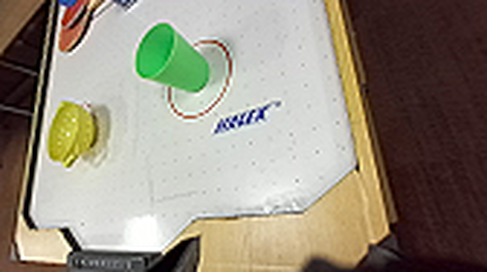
The estimated length of the green cup is 99 mm.
A gripper closing on the green cup needs an opening of about 61 mm.
